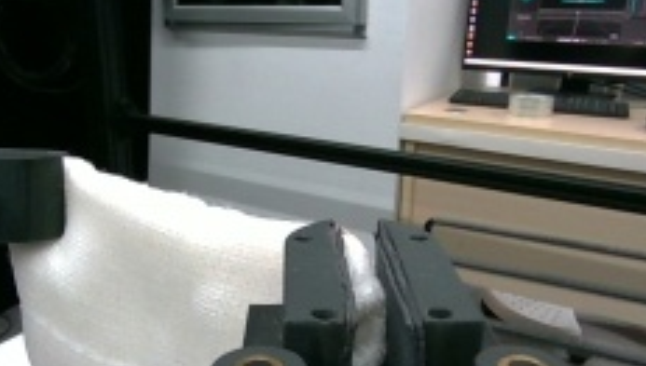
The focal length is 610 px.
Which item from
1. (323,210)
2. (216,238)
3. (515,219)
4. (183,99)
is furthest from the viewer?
(183,99)

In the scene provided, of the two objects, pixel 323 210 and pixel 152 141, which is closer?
pixel 323 210

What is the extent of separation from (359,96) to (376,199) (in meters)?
0.271

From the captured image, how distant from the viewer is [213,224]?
147mm

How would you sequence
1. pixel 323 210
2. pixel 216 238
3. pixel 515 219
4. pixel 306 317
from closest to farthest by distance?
pixel 306 317 < pixel 216 238 < pixel 515 219 < pixel 323 210

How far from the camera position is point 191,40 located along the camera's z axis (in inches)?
69.56

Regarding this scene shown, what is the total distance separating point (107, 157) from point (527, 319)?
132.4 cm

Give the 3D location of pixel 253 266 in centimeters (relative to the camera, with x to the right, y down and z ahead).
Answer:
(-1.6, 1.9, 13.5)

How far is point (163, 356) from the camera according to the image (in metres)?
0.151

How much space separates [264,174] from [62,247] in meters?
1.600

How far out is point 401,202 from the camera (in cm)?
157.5

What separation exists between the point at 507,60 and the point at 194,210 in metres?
1.756

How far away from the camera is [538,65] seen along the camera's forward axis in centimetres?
174.0

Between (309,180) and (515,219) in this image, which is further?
(309,180)

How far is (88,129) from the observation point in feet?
5.298

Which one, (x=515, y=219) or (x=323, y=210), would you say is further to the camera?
(x=323, y=210)

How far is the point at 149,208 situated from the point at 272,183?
62.99 inches

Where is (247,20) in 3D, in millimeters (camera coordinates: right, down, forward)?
(-201, -426, 1636)

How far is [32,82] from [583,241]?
4.554 feet

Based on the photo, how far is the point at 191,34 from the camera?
1.762 meters

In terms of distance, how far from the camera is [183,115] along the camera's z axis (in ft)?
6.054

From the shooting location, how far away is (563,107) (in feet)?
5.071

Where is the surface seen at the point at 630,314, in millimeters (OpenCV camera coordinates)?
(697, 299, 1377)
